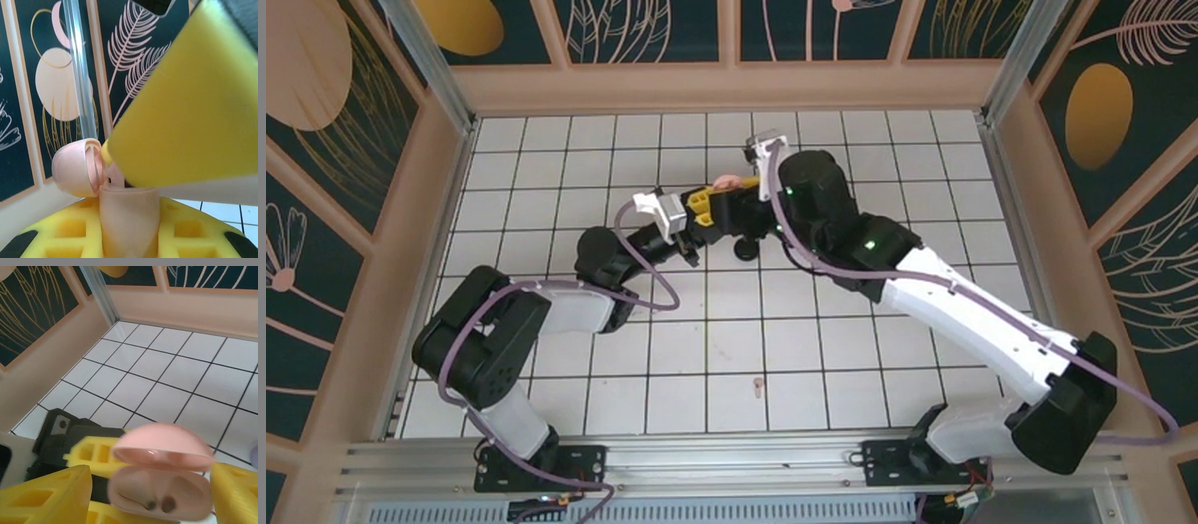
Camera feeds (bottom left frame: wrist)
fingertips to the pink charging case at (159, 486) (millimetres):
7
